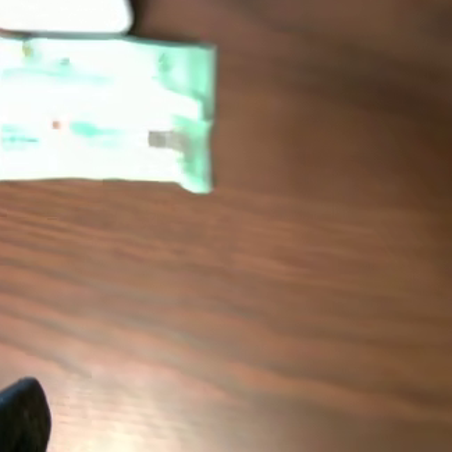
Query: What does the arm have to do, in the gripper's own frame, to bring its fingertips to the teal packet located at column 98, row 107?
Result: 10.1 centimetres to the left, 3.4 centimetres up, 20.5 centimetres forward.
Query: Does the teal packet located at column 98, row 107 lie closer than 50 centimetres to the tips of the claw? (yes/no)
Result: Yes.
